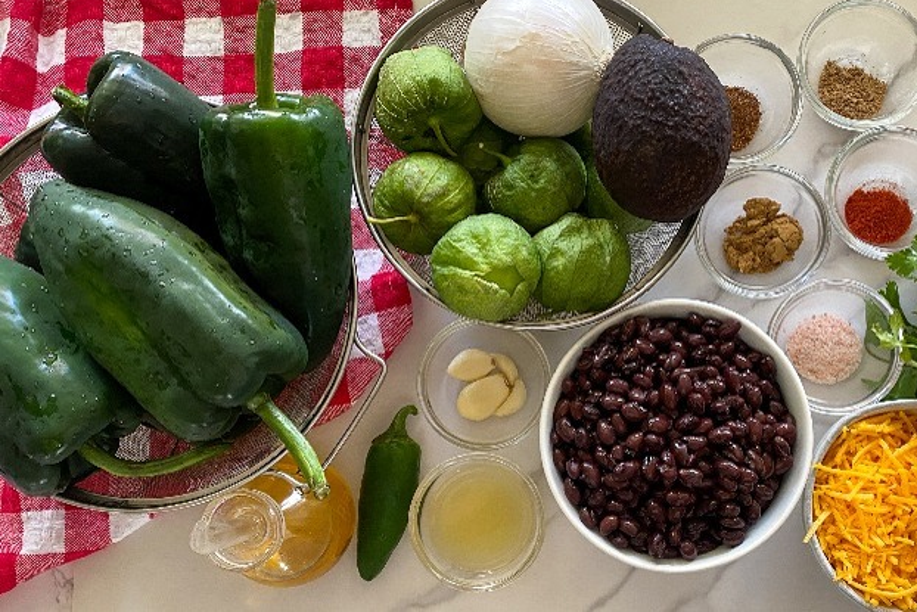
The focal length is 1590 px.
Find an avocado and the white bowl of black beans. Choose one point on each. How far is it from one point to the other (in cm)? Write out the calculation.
Avocado: at (661, 130), depth ≈ 81.8 cm
White bowl of black beans: at (675, 437), depth ≈ 87.3 cm
Offset across the image ≈ 16.4 cm
Depth offset = 87.3 - 81.8 = 5.5 cm
Straight-line distance = √(offset across the image² + depth offset²) = √(16.4² + 5.5²) = 17.3 cm
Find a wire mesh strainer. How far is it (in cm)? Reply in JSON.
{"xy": [382, 152], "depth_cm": 91.6}
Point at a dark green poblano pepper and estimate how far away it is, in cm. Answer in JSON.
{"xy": [285, 198], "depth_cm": 80.7}
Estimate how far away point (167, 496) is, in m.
0.866
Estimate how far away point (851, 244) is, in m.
0.963
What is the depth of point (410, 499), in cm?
92.8
